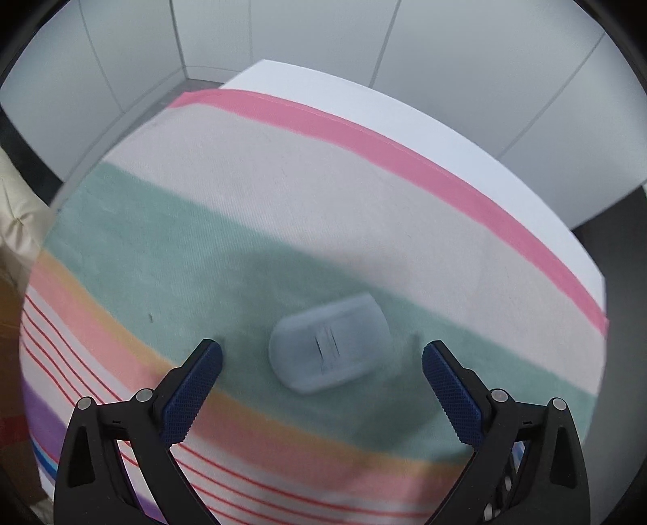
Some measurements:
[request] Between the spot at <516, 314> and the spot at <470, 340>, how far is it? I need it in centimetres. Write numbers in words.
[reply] five centimetres
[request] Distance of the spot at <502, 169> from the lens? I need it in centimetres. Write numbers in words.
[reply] eighteen centimetres
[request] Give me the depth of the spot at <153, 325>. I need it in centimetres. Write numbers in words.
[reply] eleven centimetres
